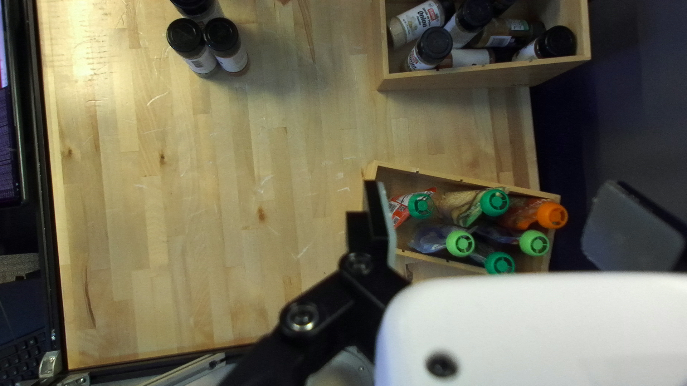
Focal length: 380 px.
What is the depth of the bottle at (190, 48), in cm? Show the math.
True span ≈ 3.6 cm
Endpoints: (179, 55), (204, 42)
Span in pixels = √((204 - 179)² + (55 - 42)²) = 28 px
Depth = focal length × true span / span in pixels = 380 × 3.6 / 28 = 48.9 cm
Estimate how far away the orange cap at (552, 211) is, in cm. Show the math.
True span ≈ 3.2 cm
Endpoints: (549, 228), (555, 202)
Span in pixels = √((555 - 549)² + (228 - 202)²) = 27 px
Depth = focal length × true span / span in pixels = 380 × 3.2 / 27 = 45.0 cm
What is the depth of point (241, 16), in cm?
59.3
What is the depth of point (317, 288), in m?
0.11
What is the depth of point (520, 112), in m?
0.63
